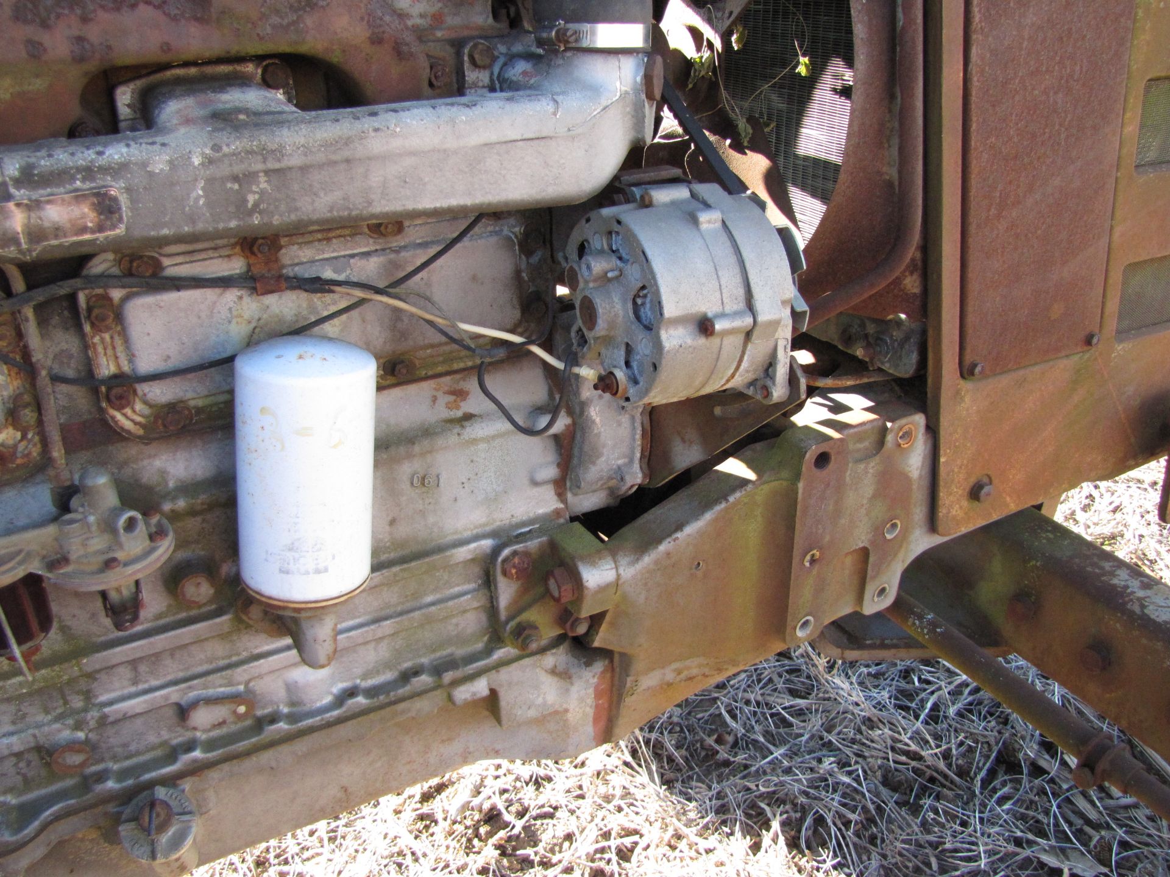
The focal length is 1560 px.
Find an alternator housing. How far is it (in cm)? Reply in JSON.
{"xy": [682, 296], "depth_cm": 103.5}
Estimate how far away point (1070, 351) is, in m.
1.295
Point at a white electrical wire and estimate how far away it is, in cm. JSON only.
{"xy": [465, 327], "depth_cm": 108.4}
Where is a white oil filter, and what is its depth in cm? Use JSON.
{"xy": [303, 469], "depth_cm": 100.1}
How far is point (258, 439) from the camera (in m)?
0.998
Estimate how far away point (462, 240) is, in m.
1.110
